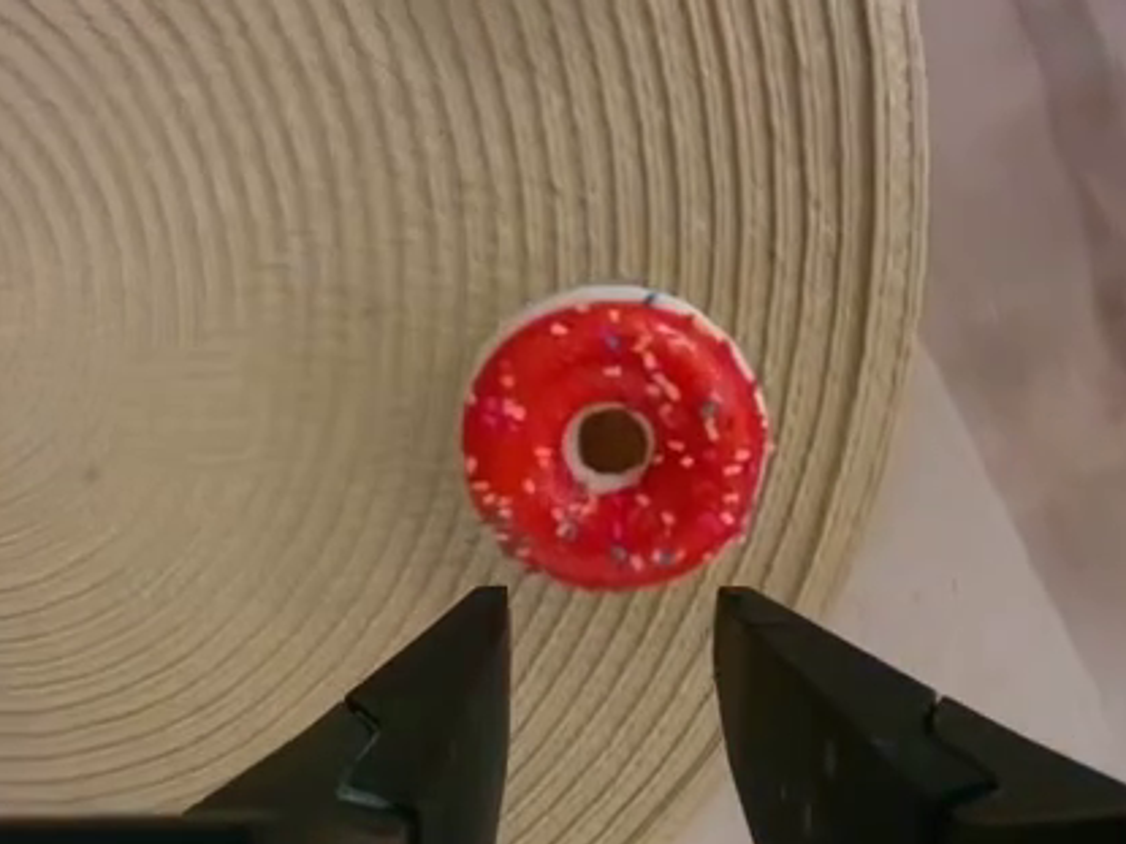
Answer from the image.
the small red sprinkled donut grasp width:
5 cm.
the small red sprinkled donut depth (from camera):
14 cm.
